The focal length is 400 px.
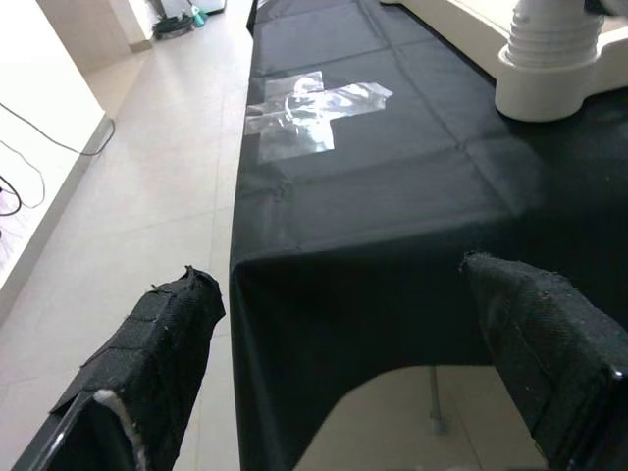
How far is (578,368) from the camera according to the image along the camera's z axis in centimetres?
6.2

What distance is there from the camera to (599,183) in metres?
0.198

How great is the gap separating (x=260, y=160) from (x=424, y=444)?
0.697 m

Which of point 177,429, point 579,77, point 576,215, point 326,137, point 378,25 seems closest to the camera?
point 177,429

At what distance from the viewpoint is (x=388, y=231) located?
0.206 m

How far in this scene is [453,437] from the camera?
75.3 cm

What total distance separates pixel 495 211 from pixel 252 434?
0.566ft

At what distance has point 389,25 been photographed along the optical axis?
0.437m

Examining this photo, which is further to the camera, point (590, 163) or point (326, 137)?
point (326, 137)

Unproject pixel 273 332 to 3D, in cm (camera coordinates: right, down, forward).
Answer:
(-2.3, 5.1, 21.0)

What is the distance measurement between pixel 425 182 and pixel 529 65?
95 mm

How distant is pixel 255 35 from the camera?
1.671 ft

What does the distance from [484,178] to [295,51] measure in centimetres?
29.3

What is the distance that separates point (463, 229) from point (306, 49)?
316 mm

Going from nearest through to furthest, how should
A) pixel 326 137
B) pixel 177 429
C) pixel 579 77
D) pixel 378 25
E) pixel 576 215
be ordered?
pixel 177 429
pixel 576 215
pixel 579 77
pixel 326 137
pixel 378 25

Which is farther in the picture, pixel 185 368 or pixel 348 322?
pixel 348 322

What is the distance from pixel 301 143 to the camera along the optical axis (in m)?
0.286

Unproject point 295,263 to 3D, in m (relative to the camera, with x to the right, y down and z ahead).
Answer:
(-0.011, 0.014, 0.202)

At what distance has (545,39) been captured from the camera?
0.739 ft

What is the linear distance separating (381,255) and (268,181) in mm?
97

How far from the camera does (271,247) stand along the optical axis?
210 mm

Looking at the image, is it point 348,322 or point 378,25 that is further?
point 378,25

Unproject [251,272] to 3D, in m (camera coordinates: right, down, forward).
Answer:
(-0.034, 0.019, 0.204)
